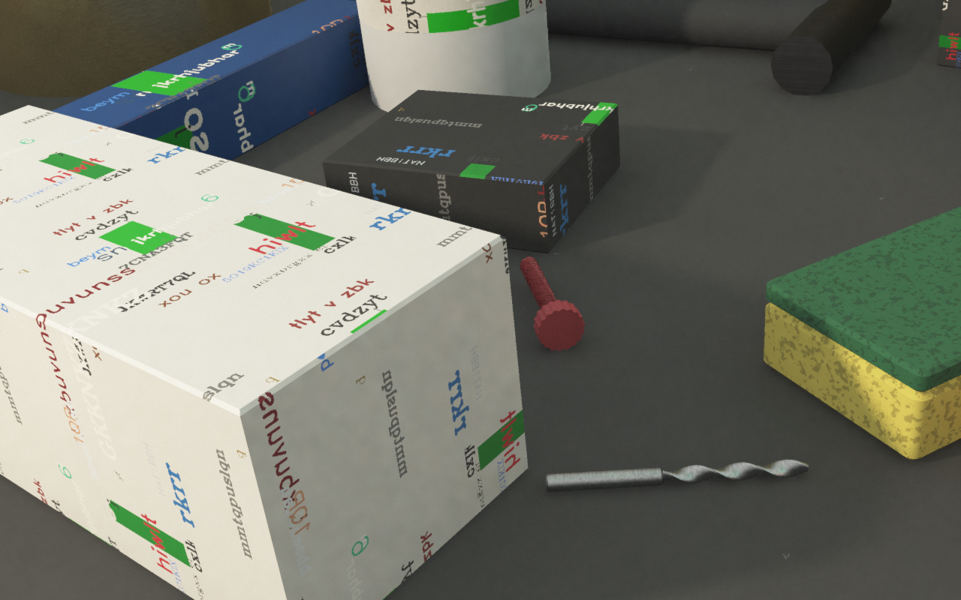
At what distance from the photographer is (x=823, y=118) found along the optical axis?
0.47 m

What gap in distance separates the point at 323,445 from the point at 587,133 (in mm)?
216

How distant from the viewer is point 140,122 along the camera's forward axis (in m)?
0.44

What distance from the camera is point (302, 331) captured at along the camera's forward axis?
22.4 cm

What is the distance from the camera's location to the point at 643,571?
25.1 cm

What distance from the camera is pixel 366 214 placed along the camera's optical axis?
0.879 feet

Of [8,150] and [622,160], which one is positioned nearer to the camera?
[8,150]

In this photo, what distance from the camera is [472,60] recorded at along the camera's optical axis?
0.49 metres

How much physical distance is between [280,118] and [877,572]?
0.35 metres

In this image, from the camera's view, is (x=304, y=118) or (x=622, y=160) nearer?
(x=622, y=160)

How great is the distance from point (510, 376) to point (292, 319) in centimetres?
6.2

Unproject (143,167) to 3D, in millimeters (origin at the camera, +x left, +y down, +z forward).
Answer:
(93, -37, 308)

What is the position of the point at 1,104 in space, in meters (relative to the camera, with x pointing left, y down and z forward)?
(0.253, -0.103, 0.589)

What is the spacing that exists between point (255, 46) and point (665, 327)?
263mm

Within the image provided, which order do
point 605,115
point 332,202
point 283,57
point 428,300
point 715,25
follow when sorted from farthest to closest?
1. point 715,25
2. point 283,57
3. point 605,115
4. point 332,202
5. point 428,300

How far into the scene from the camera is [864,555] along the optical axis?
24.9 cm

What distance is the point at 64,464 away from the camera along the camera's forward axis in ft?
0.89
